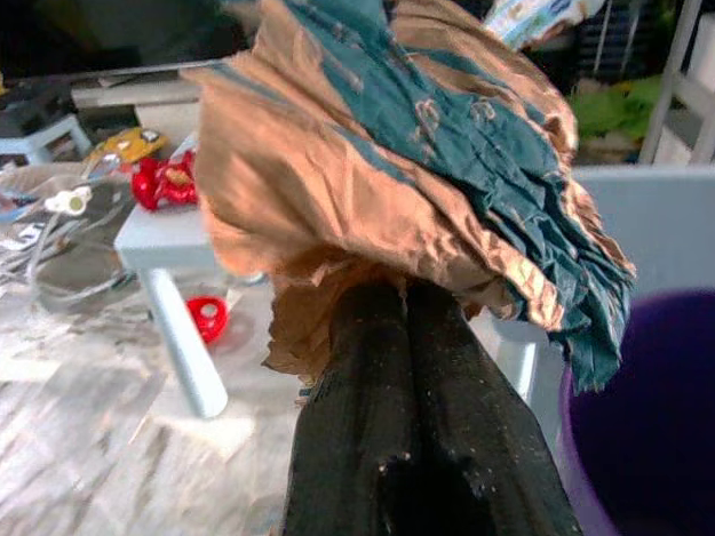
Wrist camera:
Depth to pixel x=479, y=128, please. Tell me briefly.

0.097 m from the camera.

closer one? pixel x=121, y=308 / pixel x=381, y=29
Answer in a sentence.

Pixel x=381, y=29 sits closer.

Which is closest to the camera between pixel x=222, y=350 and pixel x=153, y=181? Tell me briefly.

Should be pixel x=153, y=181.

